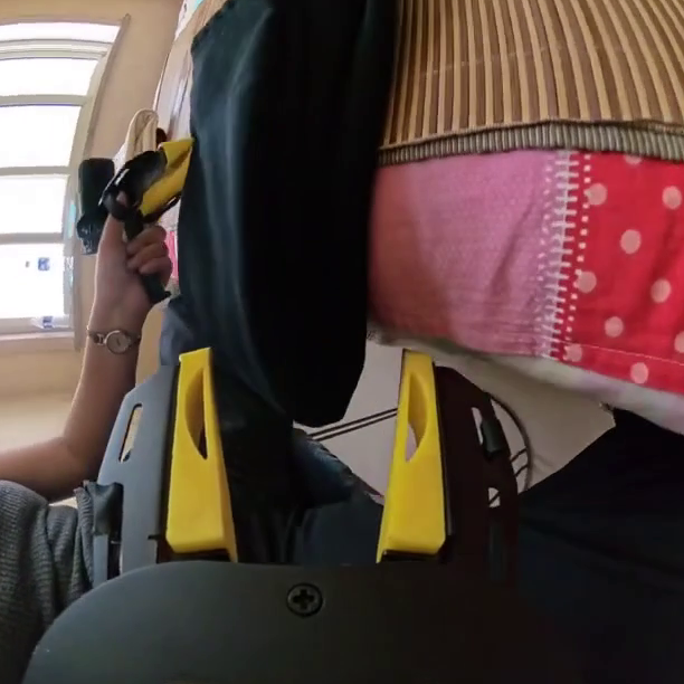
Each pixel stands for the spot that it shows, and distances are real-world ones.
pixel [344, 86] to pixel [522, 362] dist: 0.180 m.
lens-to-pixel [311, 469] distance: 0.417 m.
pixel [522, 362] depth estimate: 0.142 m.
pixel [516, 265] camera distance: 0.125 m.
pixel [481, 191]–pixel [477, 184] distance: 0.004 m.
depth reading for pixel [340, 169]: 0.167 m.
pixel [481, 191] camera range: 0.128 m.
